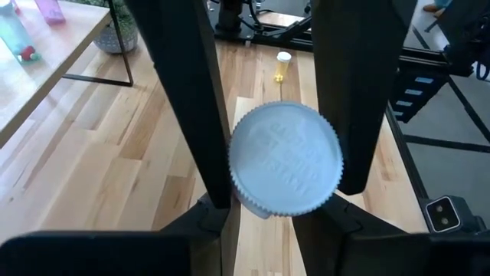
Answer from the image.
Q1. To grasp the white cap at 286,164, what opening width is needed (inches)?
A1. 1.2

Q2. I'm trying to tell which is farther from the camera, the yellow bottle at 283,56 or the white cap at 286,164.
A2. yellow bottle

